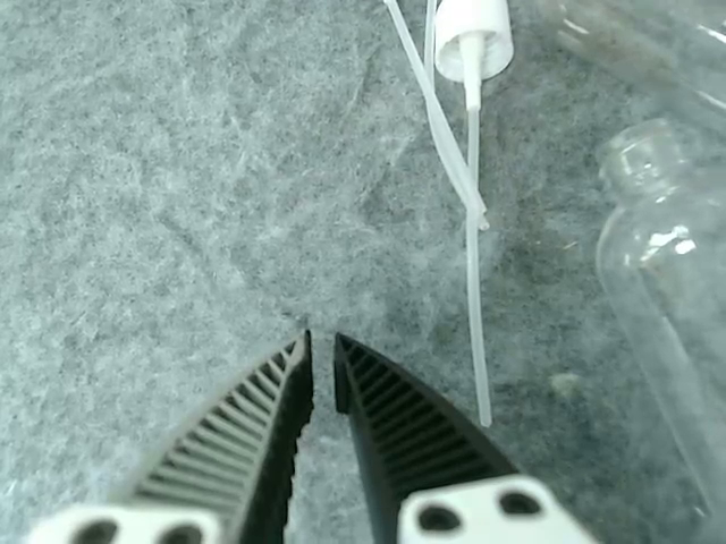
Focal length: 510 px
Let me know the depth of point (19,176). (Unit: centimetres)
Depth: 17.5 cm.
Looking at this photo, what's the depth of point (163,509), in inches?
Around 3.0 in.
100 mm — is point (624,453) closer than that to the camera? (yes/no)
no
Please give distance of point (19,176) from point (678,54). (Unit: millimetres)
approx 208 mm
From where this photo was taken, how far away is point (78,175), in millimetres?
I'd estimate 172 mm.
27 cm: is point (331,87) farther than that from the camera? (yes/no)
no
